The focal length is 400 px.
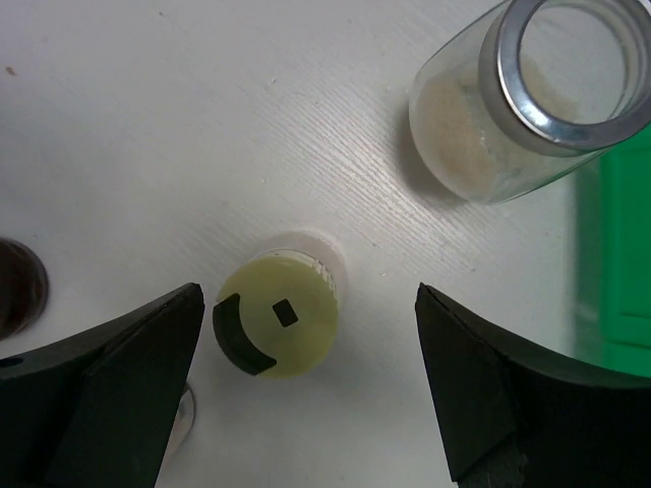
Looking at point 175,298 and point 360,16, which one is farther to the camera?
point 360,16

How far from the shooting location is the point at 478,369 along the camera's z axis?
0.297 feet

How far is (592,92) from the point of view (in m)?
0.154

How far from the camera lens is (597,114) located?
15.1 cm

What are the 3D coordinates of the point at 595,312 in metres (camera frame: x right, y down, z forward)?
(0.172, 0.040, 0.251)

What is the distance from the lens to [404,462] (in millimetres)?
259

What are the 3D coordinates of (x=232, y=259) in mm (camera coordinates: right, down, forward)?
(-59, 6, 252)

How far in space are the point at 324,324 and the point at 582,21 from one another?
152 millimetres

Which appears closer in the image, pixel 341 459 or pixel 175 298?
pixel 175 298

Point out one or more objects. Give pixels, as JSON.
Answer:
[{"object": "clear glass jar", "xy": [539, 102]}]

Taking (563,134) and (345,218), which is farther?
(345,218)

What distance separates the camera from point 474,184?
0.198m

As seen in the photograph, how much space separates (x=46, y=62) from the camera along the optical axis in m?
0.246

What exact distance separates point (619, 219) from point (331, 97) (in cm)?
17.9

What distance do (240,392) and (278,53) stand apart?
216 millimetres

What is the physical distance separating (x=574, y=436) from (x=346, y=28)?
25.0 centimetres

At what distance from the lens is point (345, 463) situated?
25.9cm

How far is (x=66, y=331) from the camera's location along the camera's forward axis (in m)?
0.255
